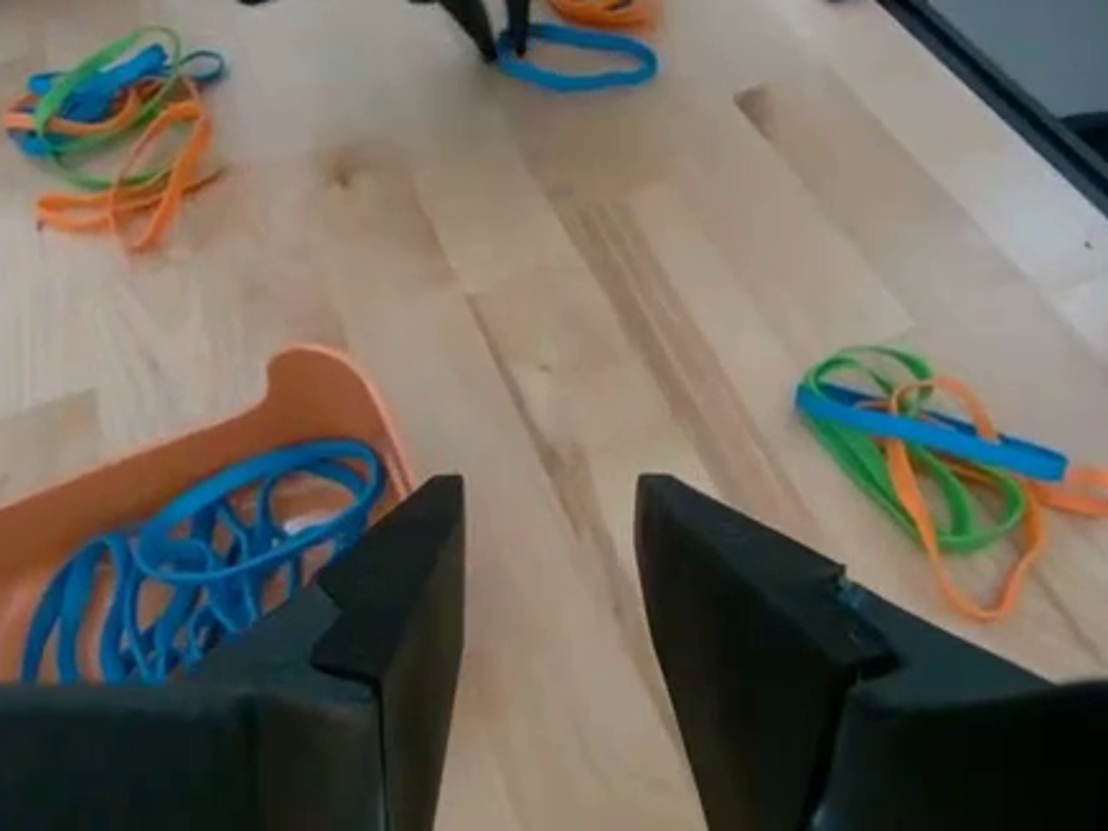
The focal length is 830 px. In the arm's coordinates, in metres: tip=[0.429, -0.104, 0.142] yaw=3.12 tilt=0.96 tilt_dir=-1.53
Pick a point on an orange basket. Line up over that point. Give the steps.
Orange basket: at (72, 540)
Where the gripper would land: (566, 747)
Offset right in the image ≈ -0.148 m
Offset up in the image ≈ 0.059 m
Image right, in the arm's axes = (cos(yaw), sin(yaw)) = (cos(3.12), sin(3.12)) = (-1.000, 0.022)
Image up, in the arm's axes = (-sin(yaw), cos(yaw)) = (-0.022, -1.000)
Move = offset right × image right + offset up × image up = -0.148 × (-1.000, 0.022) + 0.059 × (-0.022, -1.000) = (0.147, -0.062) m
Target = tip + move = (0.429, -0.104) + (0.147, -0.062) = (0.576, -0.166) m
Distance to move = √(0.147² + (-0.062)²) = 0.160 m
Already lined up (within 0.02 m)? 0.160 ≥ 0.02, so no
